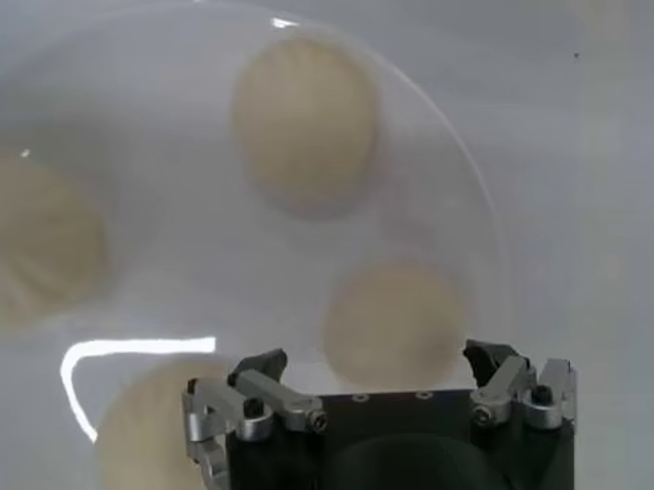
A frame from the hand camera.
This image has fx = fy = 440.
A straight line from the plate seen at (191, 266) to the baozi seen at (397, 322) would be 0.126 m long.
The z-distance from the camera to the plate seen at (191, 266) is 0.255 m.
The surface at (43, 298) lies at a distance from the surface at (151, 421) of about 0.087 m.
Relative to the camera, the baozi seen at (397, 322) sits at a depth of 0.269 m.
As far as I can tell, the surface at (151, 421) is 0.244 m from the camera.
The camera is separated from the surface at (315, 47) by 0.256 m.
The surface at (252, 40) lies at roughly 0.252 m from the camera.
The straight-line distance between the surface at (315, 47) and the surface at (5, 200) is 0.183 m.
